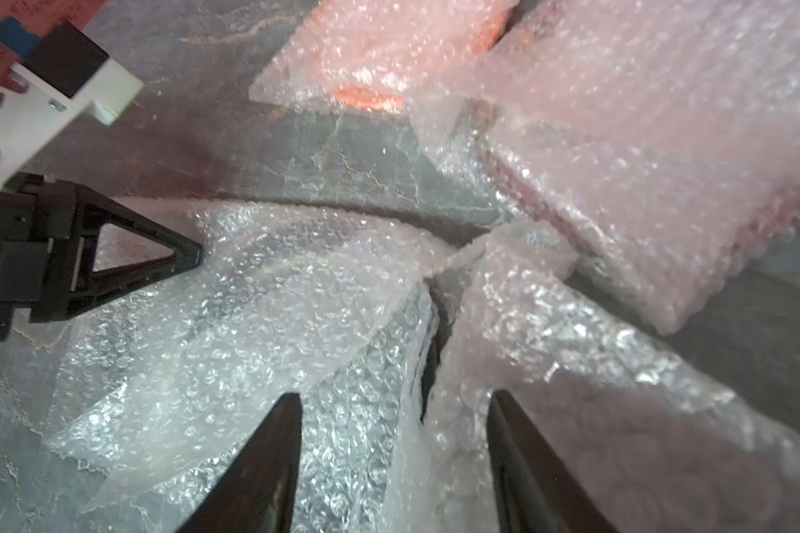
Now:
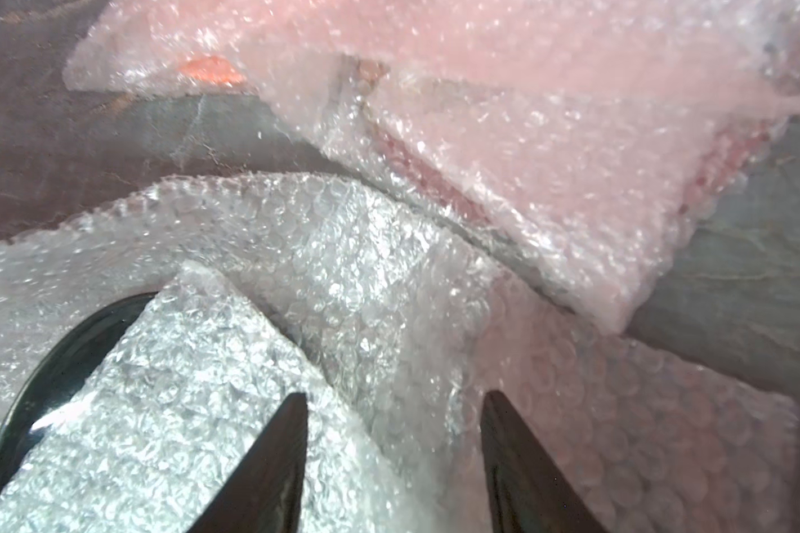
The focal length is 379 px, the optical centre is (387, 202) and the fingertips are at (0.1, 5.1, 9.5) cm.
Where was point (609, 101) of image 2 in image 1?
[682, 157]
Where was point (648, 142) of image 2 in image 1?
[712, 192]
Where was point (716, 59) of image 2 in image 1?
[776, 136]
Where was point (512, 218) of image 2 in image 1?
[594, 234]
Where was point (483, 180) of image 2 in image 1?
[574, 203]
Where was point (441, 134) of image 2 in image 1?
[543, 165]
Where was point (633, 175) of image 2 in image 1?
[696, 215]
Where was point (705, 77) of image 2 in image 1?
[764, 148]
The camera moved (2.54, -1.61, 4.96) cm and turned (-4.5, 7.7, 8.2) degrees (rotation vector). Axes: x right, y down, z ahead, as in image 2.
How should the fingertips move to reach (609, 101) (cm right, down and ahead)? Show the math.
In image 1: (682, 157)
Lens distortion: small
Without the rotation = (682, 157) rotated by (4.5, -7.7, -8.2) degrees = (601, 96)
Disparity in x = 601 - 609 = -8 px, too small to triangulate
Estimated depth ~ 12.5 cm
Right of the camera ~ 7.3 cm
Down from the camera ~ -3.1 cm
From the fingertips = (right, down, depth) - fingertips = (7.3, -3.1, 12.5) - (0.1, 5.1, 9.5) = (7.2, -8.2, 3.0) cm
If I closed now, would that point be between the fingertips? no
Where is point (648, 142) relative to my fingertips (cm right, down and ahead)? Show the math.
In image 1: (712, 192)
Lens distortion: small
Without the rotation = (712, 192) rotated by (4.5, -7.7, -8.2) degrees = (629, 126)
Disparity in x = 629 - 648 = -19 px
Pixels from centre = 629 - 387 = 242 px
Depth = (focal length * move right - pixels from centre * move ahead) / disparity = (379 * 2.54 - 242 * 4.96) / (-19) = (962.66 - 1200.32) / (-19) = -237.66 / (-19) = 12.5 cm
Right of the camera ~ 8.7 cm
Down from the camera ~ -1.8 cm
From the fingertips = (right, down, depth) - fingertips = (8.7, -1.8, 12.5) - (0.1, 5.1, 9.5) = (8.6, -6.9, 3.0) cm
If I closed now, would that point be between the fingertips? no
